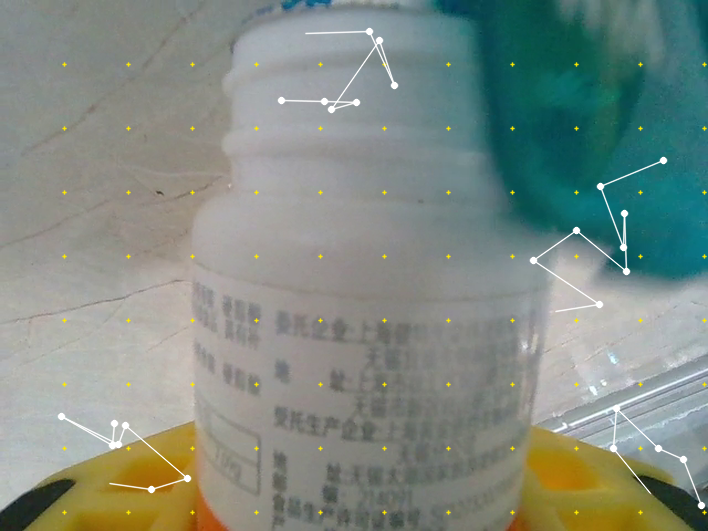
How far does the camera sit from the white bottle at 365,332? 1.9 inches.
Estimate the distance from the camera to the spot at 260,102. 2.2 inches.
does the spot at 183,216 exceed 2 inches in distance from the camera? Yep.
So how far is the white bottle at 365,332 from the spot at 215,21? 2.2 inches.
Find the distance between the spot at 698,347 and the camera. 9.4 inches.
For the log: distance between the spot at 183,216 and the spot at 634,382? 10.6 inches.
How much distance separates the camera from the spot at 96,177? 3.3 inches.
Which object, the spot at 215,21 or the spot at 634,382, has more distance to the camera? The spot at 634,382.
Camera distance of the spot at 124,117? 3.0 inches.
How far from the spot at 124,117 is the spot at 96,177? 0.6 inches.
